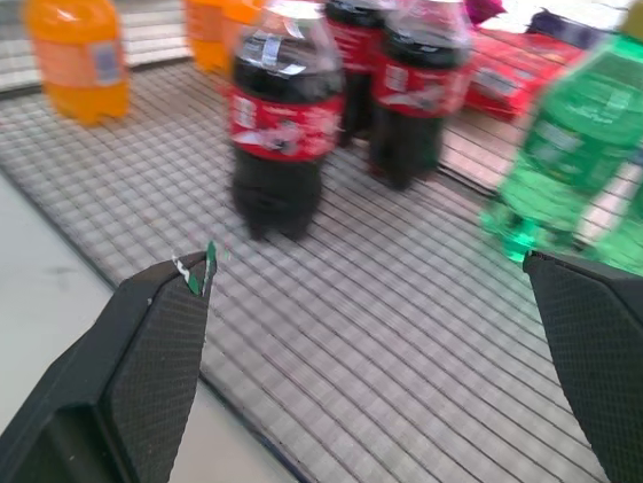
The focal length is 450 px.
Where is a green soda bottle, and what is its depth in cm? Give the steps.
Pixel: (590, 124)
Edges: (542, 98), (629, 156)
Span in the image = sqrt((629 - 542)^2 + (156 - 98)^2) = 105 px
True span ≈ 5.8 cm
Distance = focal length * true span / span in the image = 450 * 5.8 / 105 = 24.9 cm
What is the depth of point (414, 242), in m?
0.325
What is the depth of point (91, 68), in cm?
32.9
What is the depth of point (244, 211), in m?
0.274
